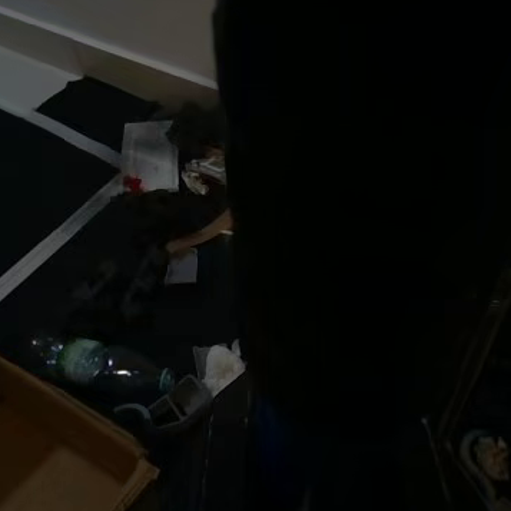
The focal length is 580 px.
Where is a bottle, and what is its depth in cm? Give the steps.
Position in the image: (115, 372)
Edges: (36, 356), (171, 388)
Size in the image = √((171 - 36)² + (388 - 356)²) = 139 px
True size ≈ 18.4 cm
Depth = focal length × true size / size in the image = 580 × 18.4 / 139 = 76.8 cm
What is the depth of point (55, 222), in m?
0.944
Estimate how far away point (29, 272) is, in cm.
88.0
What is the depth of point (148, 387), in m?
0.723
